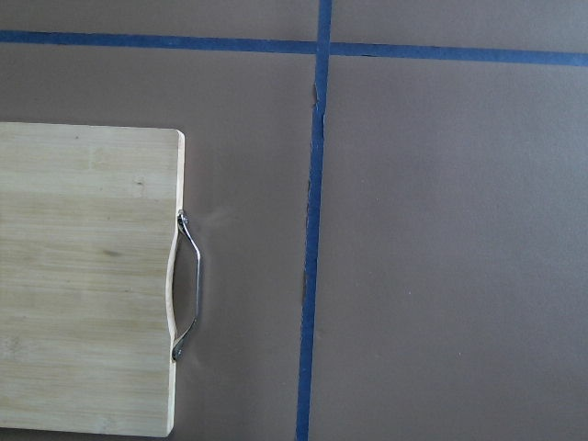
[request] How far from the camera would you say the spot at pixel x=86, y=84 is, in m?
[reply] 0.35 m, roughly.
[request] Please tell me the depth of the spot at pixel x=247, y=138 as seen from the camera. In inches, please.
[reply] The spot at pixel x=247, y=138 sits about 14 in away.
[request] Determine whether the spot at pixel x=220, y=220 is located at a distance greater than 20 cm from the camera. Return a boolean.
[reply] True
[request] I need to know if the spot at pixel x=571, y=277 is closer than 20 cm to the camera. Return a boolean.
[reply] False
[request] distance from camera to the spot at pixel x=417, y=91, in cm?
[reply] I'd estimate 34 cm.
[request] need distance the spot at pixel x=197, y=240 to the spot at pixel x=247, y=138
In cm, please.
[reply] Roughly 9 cm in a straight line.
